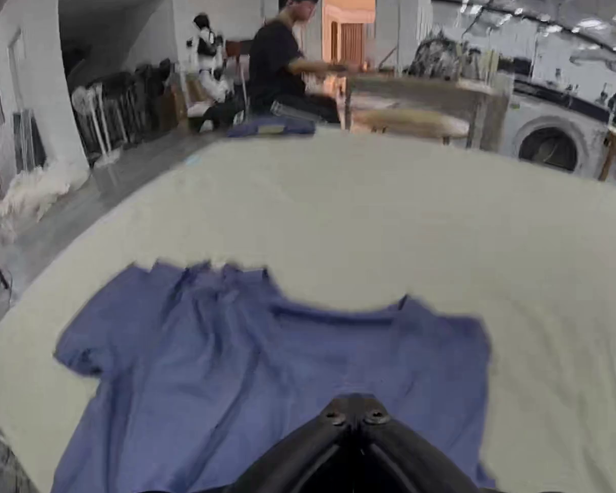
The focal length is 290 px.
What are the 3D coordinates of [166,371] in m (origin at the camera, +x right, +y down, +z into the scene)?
(-0.154, 0.128, 0.268)

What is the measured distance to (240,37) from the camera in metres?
4.57

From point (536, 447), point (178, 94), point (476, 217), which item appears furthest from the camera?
point (178, 94)

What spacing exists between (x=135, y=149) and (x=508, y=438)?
14.661ft

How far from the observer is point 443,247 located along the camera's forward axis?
0.41 metres

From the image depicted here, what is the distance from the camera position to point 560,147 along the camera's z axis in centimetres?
105.6

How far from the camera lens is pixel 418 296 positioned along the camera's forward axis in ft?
1.11

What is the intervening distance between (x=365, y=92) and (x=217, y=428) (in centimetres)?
169.9

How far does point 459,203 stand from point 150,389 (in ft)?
1.95

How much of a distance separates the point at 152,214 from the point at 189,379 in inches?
15.16

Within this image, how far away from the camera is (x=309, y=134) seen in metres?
0.88

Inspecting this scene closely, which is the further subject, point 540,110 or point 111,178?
point 111,178

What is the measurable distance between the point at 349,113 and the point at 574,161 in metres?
1.36

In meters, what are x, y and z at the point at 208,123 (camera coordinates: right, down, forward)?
(-1.264, -1.533, 3.330)

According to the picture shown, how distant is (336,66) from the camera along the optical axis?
141.5 cm

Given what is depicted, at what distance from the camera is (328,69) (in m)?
1.39

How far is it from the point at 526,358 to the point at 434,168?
0.54 m

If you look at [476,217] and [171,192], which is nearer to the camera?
[476,217]

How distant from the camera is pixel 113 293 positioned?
35.4cm

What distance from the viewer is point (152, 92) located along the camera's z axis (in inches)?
142.98

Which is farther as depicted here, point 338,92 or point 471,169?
point 338,92

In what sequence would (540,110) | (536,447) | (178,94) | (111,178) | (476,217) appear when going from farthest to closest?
1. (178,94)
2. (111,178)
3. (540,110)
4. (476,217)
5. (536,447)

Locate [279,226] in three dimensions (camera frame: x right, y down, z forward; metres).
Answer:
(-0.047, -0.033, 0.471)
